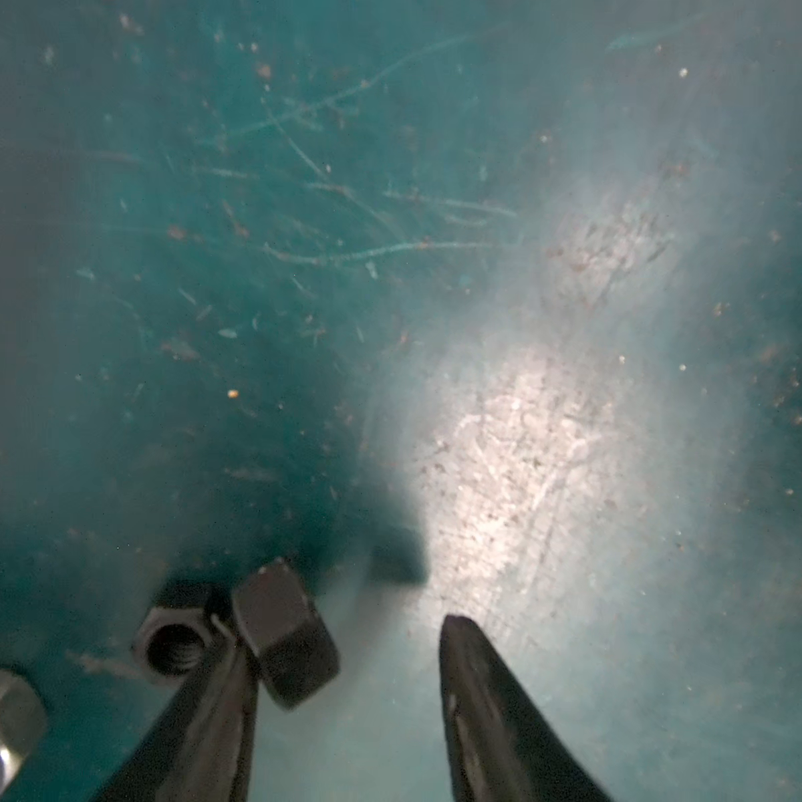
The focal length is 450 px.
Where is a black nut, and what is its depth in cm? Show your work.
Pixel: (275, 616)
Opposite edges: (251, 650), (319, 615)
Apparent size = √((319 − 251)² + (650 − 615)²) = 76 px
True size ≈ 1.4 cm
Depth = focal length × true size ÷ apparent size = 450 × 1.4 ÷ 76 = 8.3 cm
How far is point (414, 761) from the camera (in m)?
0.12
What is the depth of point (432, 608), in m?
0.11
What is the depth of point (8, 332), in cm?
8.6
